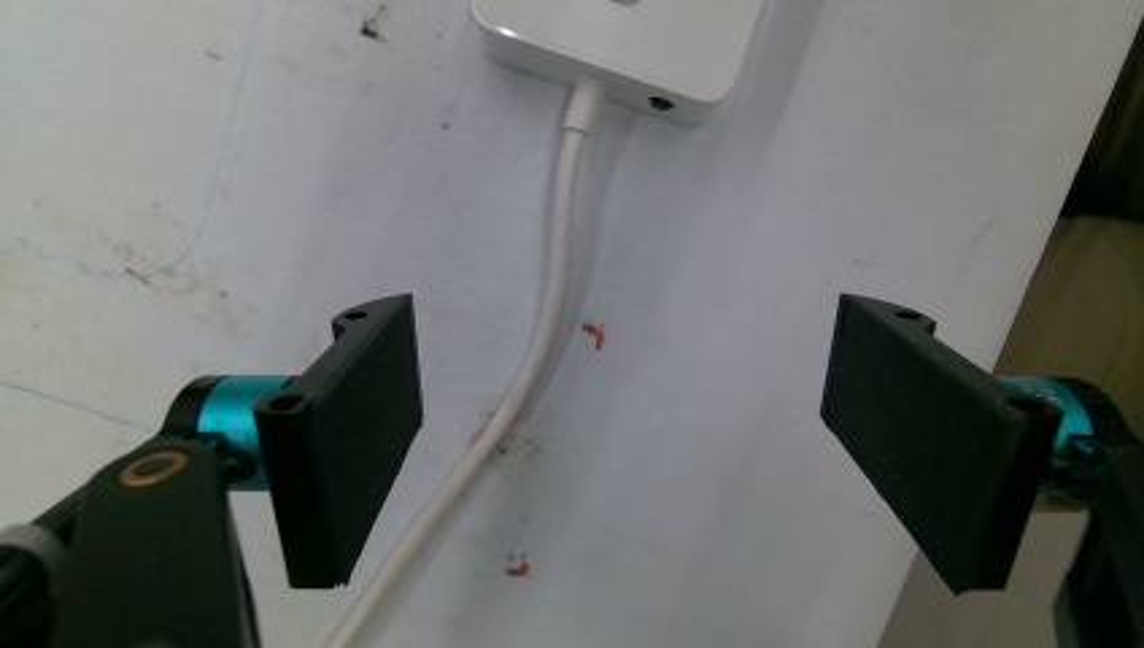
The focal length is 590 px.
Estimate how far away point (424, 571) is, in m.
0.23
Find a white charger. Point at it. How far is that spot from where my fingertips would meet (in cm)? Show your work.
Where the fingertips would meet: pixel (622, 363), depth ≈ 11.4 cm
White charger: pixel (662, 47), depth ≈ 18.0 cm
Forward = object depth − fingertip depth = 18.0 − 11.4 = 6.6 cm
Right of the fingertips ≈ 1.8 cm
Down from the fingertips ≈ -9.3 cm
Distance = √(forward² + right² + down²) = √(6.6² + 1.8² + (-9.3)²) = 11.5 cm
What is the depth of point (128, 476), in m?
0.06
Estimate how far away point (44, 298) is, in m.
0.22
